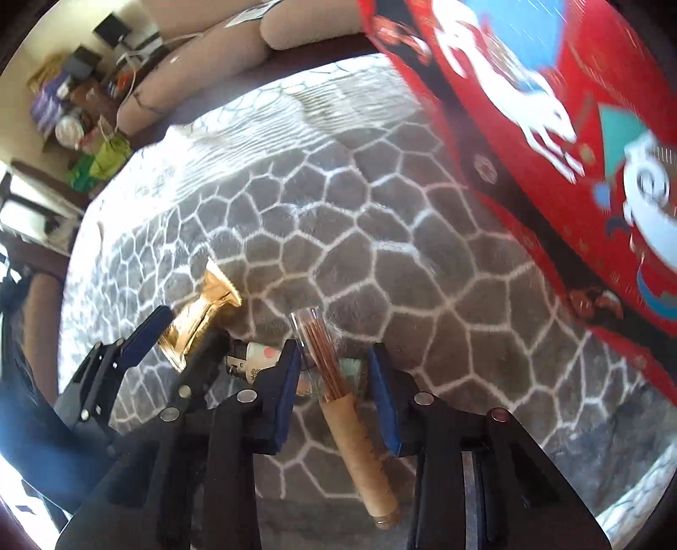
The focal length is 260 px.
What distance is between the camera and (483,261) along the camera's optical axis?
12.4 cm

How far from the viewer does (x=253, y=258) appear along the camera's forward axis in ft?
0.547

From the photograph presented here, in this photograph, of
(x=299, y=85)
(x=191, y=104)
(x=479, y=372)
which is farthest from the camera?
(x=191, y=104)

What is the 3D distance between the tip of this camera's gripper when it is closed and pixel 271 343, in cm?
4.1

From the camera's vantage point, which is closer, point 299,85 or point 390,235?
point 390,235

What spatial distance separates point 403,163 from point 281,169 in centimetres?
9.0

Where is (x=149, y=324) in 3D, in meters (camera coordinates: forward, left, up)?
(0.151, 0.132, -0.031)

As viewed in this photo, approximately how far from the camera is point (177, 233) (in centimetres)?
20.1

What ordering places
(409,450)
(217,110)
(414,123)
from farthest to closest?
(217,110), (414,123), (409,450)

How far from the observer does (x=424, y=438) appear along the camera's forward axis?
60 mm

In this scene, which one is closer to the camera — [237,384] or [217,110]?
[237,384]

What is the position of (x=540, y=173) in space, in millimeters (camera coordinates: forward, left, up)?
(67, -76, 40)

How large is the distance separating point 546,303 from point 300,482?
0.568 feet

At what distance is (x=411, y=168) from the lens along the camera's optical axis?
151mm

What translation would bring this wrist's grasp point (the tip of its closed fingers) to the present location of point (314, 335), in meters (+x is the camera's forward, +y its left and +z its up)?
(0.000, 0.010, 0.009)

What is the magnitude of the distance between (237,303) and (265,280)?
0.92 inches

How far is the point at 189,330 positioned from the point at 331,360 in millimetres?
97

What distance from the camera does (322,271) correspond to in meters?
0.150

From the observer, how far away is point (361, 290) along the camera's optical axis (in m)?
0.140

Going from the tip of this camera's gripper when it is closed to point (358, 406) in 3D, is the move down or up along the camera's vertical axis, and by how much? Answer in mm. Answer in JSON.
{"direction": "down", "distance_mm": 29}

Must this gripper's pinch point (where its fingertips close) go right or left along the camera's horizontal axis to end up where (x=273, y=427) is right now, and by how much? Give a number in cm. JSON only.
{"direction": "left", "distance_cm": 1.9}

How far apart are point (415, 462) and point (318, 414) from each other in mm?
60

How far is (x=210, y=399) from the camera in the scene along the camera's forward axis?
0.150 metres

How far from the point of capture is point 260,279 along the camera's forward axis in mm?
161

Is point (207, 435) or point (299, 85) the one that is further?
point (299, 85)

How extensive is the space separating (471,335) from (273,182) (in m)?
0.165

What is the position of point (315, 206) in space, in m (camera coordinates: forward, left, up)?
(0.163, 0.011, 0.048)
